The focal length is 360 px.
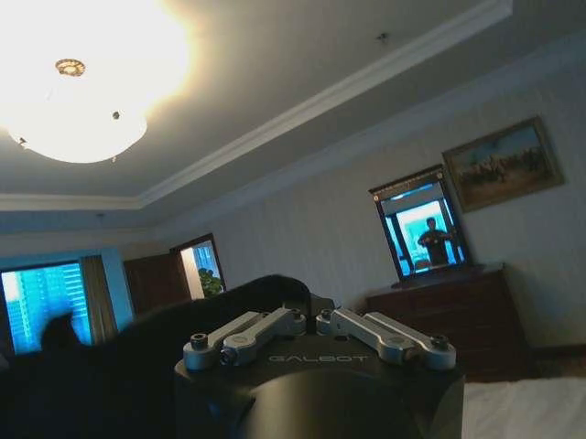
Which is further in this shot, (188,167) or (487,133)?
(188,167)

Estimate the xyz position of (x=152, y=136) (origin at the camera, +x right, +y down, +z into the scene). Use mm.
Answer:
(-1093, -684, 2855)

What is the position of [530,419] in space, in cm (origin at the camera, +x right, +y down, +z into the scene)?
(80.9, 66.3, 119.3)

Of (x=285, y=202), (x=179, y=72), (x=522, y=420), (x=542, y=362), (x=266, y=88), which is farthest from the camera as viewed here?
(x=285, y=202)

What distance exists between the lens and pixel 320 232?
4043 mm

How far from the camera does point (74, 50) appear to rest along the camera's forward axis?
1.732m

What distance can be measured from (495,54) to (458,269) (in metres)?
1.807

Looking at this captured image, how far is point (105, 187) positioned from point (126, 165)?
1.830 ft

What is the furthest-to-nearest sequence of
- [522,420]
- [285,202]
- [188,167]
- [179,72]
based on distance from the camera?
[285,202], [188,167], [179,72], [522,420]

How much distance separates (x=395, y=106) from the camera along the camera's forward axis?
3250mm

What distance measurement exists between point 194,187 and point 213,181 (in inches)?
8.83

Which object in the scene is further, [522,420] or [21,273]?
[21,273]

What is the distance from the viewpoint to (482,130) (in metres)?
3.160

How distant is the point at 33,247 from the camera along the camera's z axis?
423.8 cm

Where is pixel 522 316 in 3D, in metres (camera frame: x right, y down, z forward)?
(2.004, 0.817, 3.056)

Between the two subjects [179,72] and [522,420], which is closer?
[522,420]

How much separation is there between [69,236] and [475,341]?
4696mm

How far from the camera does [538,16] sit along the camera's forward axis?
7.798 feet

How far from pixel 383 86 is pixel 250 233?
2.483 metres

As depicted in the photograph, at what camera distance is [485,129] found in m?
3.147

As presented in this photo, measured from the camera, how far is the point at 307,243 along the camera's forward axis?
13.575 ft

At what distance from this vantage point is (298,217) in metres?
4.171

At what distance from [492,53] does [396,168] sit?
4.061ft
